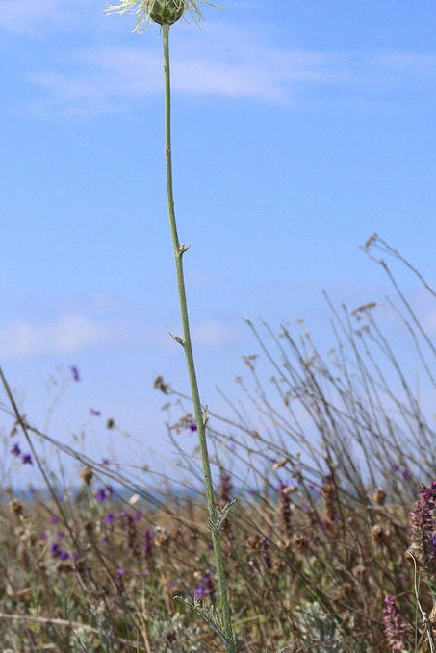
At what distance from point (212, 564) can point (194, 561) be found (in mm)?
219

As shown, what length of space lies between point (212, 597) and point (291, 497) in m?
0.51

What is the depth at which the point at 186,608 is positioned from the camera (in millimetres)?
3963

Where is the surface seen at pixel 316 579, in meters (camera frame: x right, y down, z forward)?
(0.38, 0.99, 3.68)

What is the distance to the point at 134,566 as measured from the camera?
186 inches

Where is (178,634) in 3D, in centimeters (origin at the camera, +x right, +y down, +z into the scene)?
(-14, 111, 334)

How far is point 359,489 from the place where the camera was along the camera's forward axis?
12.2ft

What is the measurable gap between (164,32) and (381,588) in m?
2.01

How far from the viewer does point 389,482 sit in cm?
413

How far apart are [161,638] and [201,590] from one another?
0.32 m

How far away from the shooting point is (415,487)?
158 inches

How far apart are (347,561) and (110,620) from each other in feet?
3.35

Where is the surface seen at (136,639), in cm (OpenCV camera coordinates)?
(-34, 129, 382)

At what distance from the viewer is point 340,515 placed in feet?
11.1

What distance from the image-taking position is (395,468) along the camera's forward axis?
416 cm

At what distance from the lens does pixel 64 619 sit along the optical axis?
4.06 metres

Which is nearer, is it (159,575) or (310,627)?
(310,627)

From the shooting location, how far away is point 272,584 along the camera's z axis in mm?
3565

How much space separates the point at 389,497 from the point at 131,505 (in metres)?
1.19

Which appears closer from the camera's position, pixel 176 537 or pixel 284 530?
pixel 284 530

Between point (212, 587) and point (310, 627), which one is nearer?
point (310, 627)
